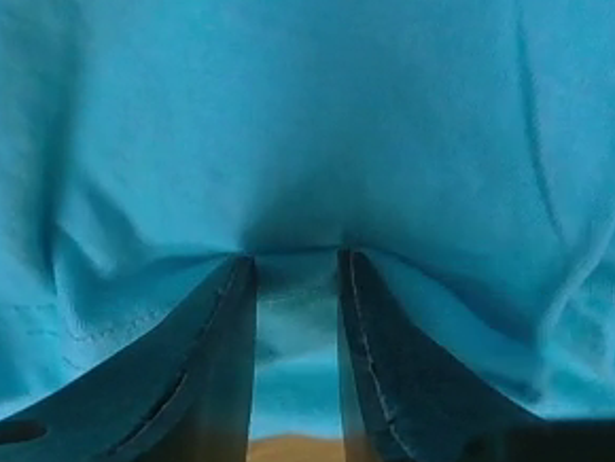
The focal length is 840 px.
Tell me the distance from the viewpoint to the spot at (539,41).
0.119 m
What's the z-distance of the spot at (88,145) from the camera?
0.133 m
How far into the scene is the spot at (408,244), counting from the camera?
0.145 m
